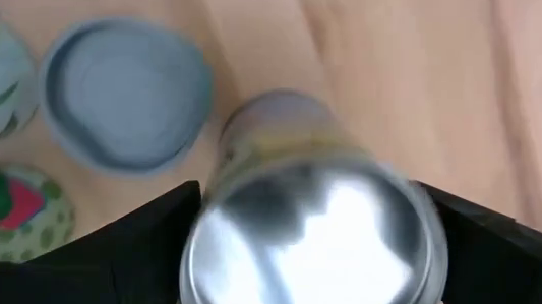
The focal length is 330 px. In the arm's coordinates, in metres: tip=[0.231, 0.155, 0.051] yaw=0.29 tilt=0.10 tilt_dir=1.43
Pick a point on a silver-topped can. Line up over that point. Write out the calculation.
Silver-topped can: at (308, 231)
Spot straight below the gripper: (307, 192)
Offset right in the picture ≈ -0.004 m
Offset up in the picture ≈ 0.004 m
Picture right, in the arm's axes = (cos(yaw), sin(yaw)) = (cos(0.29), sin(0.29)) = (0.958, 0.286)
Picture up, in the arm's axes = (-sin(yaw), cos(yaw)) = (-0.286, 0.958)
Move = offset right × picture right + offset up × picture up = -0.004 × (0.958, 0.286) + 0.004 × (-0.286, 0.958) = (-0.005, 0.003) m
Target = tip + move = (0.231, 0.155) + (-0.005, 0.003) = (0.226, 0.158) m
Length of the move = √((-0.005)² + 0.003²) = 0.006 m
Lined up before the move (within 0.02 m)? 0.006 < 0.02, so yes
